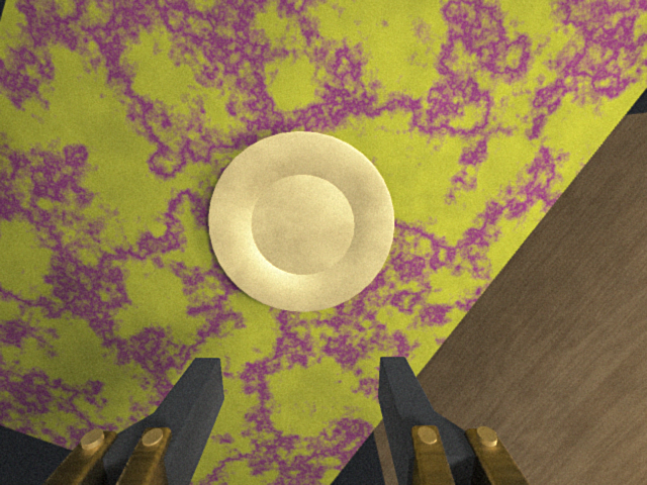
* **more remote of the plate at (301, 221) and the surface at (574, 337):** surface at (574, 337)
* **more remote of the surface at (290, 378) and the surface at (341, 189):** surface at (290, 378)
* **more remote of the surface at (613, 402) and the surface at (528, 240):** surface at (528, 240)
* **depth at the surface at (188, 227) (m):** 0.37
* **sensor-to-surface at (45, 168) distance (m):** 0.35
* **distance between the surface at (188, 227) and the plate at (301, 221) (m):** 0.14
